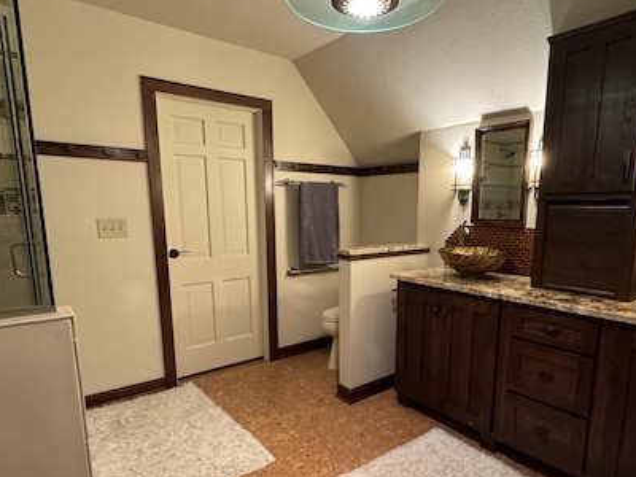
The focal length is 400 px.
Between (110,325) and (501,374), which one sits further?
(110,325)

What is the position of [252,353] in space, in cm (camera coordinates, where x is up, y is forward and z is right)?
(-102, 339, -55)

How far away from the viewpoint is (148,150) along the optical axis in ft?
9.08

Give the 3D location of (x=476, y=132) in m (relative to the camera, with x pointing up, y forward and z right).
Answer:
(0.71, 2.74, 1.11)

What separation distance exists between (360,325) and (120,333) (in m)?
1.61

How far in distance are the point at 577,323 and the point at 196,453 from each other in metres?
2.03

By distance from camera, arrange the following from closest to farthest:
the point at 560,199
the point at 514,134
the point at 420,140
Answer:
1. the point at 560,199
2. the point at 514,134
3. the point at 420,140

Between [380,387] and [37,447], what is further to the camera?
[380,387]

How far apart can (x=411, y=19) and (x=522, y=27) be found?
37.7 inches

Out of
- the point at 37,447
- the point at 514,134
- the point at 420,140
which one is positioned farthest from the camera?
the point at 420,140

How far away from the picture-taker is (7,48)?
4.40ft

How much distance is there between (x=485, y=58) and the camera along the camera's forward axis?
2.33 metres

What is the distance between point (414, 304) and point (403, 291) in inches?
4.3

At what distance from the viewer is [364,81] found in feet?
9.93

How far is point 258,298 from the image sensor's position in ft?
11.1

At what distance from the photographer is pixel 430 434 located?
215 cm

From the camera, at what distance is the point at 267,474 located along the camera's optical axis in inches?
74.6

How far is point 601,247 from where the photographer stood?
68.7 inches

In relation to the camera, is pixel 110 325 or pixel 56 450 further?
pixel 110 325

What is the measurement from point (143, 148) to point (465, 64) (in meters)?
2.08

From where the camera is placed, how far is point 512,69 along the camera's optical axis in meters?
2.29

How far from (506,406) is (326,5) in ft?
6.38

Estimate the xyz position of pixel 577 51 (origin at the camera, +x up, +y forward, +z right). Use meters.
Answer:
(0.84, 1.83, 1.21)
